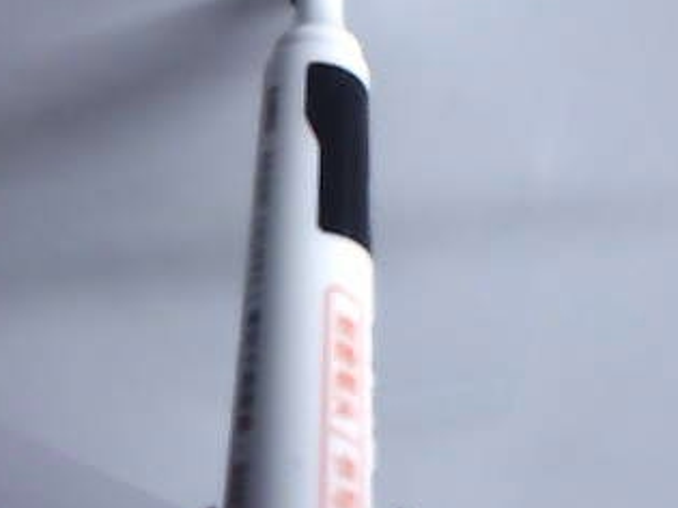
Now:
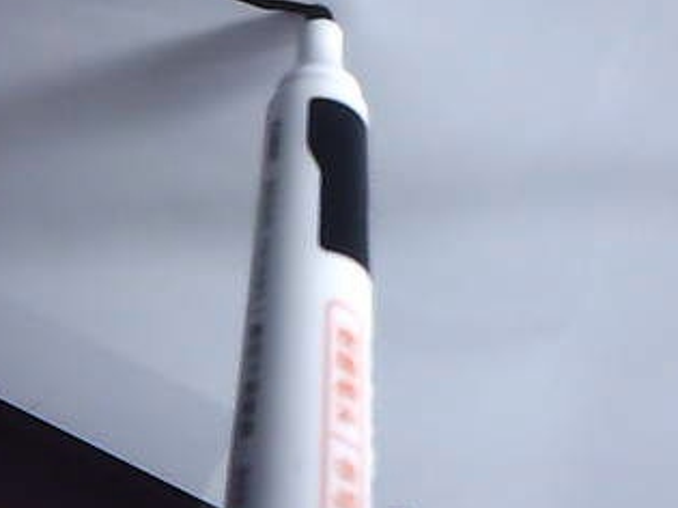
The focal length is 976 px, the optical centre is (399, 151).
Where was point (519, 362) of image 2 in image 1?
[455, 460]
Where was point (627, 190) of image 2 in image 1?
[540, 311]
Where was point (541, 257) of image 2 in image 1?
[470, 366]
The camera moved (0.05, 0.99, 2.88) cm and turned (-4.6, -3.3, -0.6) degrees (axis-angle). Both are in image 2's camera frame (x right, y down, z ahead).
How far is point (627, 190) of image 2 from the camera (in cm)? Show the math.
Same point in image 1: (540, 311)
Lens distortion: small
Corrected for the turn = (540, 311) rotated by (4.6, 3.3, 0.6) degrees = (595, 234)
Shift in y = 234 - 190 = 44 px
Pixels from centre = 234 - 151 = 83 px
Depth = (focal length * move down - pixels from centre * move ahead) / shift = (976 * 0.99 - 83 * 2.88) / 44 = (966.24 - 239.04) / 44 = 727.2 / 44 = 16.5 cm
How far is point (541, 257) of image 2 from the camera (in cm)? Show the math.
Same point in image 1: (470, 366)
Lens distortion: small
Corrected for the turn = (470, 366) rotated by (4.6, 3.3, 0.6) degrees = (524, 287)
Shift in y = 287 - 257 = 30 px
Pixels from centre = 287 - 151 = 136 px
Depth = (focal length * move down - pixels from centre * move ahead) / shift = (976 * 0.99 - 136 * 2.88) / 30 = (966.24 - 391.68) / 30 = 574.56 / 30 = 19.2 cm
